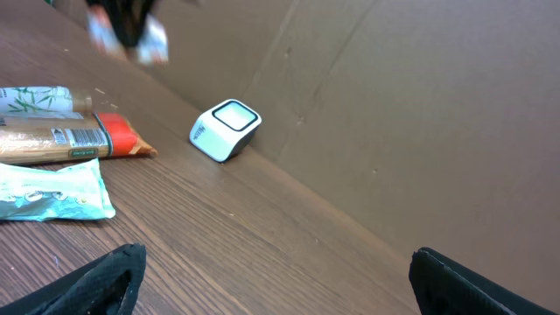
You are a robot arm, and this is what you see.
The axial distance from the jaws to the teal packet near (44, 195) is 0.147 metres.
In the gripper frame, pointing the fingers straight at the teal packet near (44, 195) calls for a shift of 0.216 metres to the left and 0.069 metres down.
